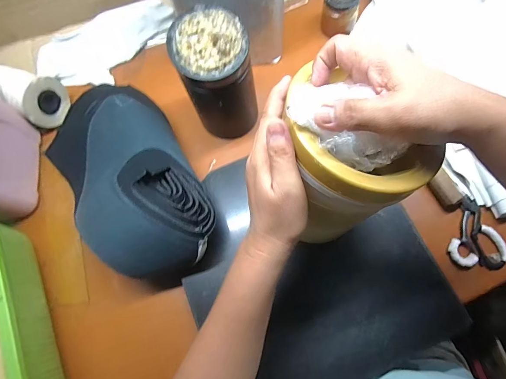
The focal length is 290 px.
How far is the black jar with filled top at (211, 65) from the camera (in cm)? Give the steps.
Edge pixels: (187, 12), (247, 133)
Physical span ≈ 18.6 cm
Apparent span = √((247 - 187)² + (133 - 12)²) = 135 px
Depth = focal length · physical span / apparent span = 290 · 18.6 / 135 = 40.0 cm
